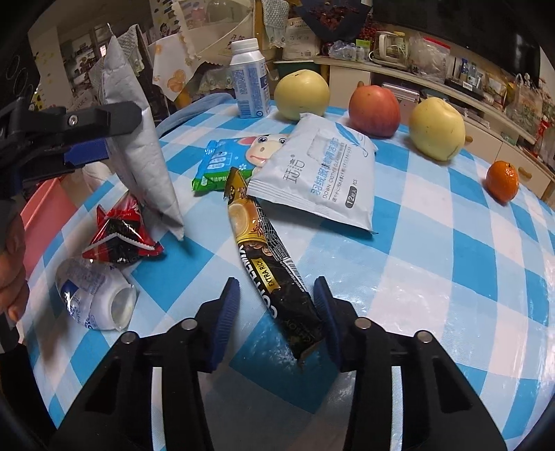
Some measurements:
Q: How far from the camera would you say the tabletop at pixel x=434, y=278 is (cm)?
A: Around 11.9 cm.
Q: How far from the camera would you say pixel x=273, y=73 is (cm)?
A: Around 117.4 cm.
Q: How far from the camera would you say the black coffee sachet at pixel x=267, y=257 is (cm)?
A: Around 12.9 cm.
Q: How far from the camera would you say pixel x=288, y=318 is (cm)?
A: Around 10.3 cm.
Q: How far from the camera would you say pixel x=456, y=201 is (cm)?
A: Around 16.2 cm.
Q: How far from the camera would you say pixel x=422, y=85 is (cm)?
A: Around 77.1 cm.
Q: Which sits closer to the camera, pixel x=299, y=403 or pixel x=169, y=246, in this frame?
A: Pixel x=299, y=403.
